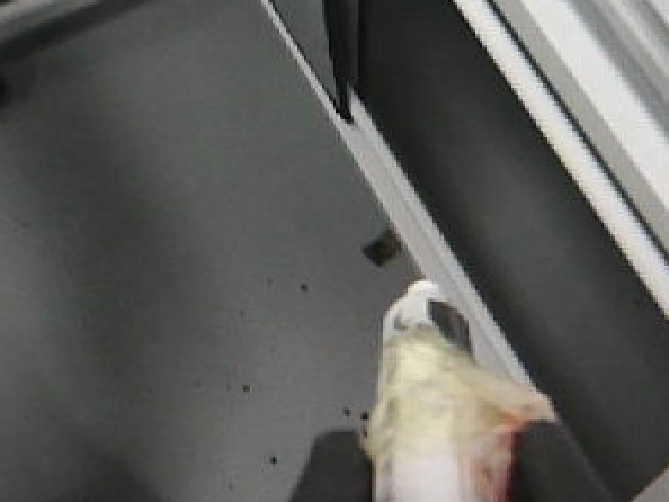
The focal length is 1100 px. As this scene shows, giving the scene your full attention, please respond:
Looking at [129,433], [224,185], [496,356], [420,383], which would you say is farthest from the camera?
[224,185]

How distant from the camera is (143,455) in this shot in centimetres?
111.3

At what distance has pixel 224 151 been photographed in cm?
123.9

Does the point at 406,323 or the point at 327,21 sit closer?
the point at 406,323

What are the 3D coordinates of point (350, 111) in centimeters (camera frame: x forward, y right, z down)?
(70.5, 1.0, -8.9)

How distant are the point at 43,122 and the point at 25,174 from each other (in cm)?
6.5

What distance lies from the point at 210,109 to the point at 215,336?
0.268 m

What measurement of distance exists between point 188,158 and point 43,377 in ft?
0.905

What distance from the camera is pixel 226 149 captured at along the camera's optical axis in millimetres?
1240

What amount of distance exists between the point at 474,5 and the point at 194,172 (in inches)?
33.32

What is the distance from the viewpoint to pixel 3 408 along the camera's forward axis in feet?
3.737

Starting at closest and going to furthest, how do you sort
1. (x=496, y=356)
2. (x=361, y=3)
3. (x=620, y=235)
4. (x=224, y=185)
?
(x=620, y=235)
(x=361, y=3)
(x=496, y=356)
(x=224, y=185)

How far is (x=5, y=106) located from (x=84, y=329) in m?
0.286

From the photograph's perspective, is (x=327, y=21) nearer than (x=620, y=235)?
No

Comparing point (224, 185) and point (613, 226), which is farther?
point (224, 185)

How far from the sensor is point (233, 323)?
1164 millimetres

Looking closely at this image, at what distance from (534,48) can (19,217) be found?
95.7 cm

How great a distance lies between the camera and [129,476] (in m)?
1.104

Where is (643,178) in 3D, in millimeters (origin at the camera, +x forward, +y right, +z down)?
(322, 92, -22)

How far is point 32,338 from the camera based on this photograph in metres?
1.169

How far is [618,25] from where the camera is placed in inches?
11.57

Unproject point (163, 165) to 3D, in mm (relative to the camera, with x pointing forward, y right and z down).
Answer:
(1238, -187, -95)

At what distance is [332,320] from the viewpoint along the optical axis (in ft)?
3.800
